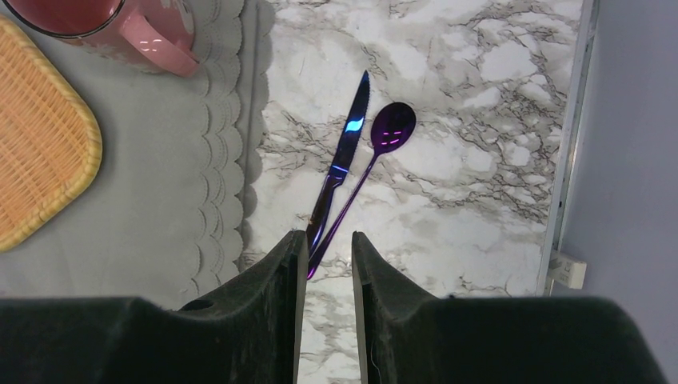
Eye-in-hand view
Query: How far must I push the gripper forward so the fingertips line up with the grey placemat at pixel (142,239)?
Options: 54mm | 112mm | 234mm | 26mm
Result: 112mm
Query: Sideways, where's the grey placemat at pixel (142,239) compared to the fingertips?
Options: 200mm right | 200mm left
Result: 200mm left
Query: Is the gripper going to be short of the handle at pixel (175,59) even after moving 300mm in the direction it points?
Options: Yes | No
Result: No
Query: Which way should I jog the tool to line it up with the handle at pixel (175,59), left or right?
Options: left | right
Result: left
